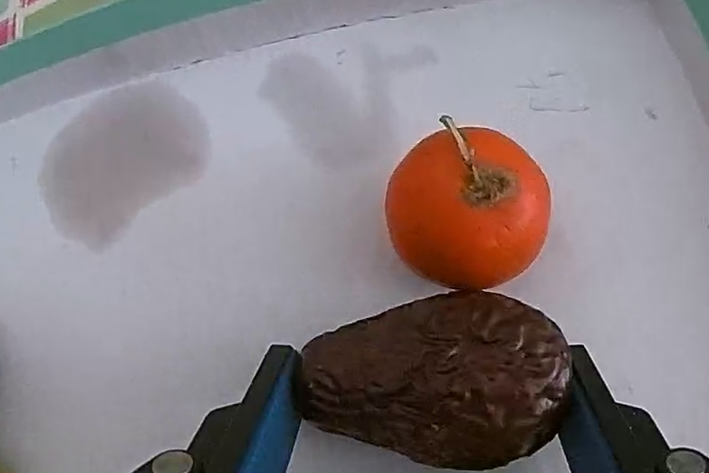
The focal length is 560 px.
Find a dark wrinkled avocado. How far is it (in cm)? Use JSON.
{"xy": [452, 380], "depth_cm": 9.5}
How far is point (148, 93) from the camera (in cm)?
15.1
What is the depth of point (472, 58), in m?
0.152
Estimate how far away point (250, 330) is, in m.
0.128
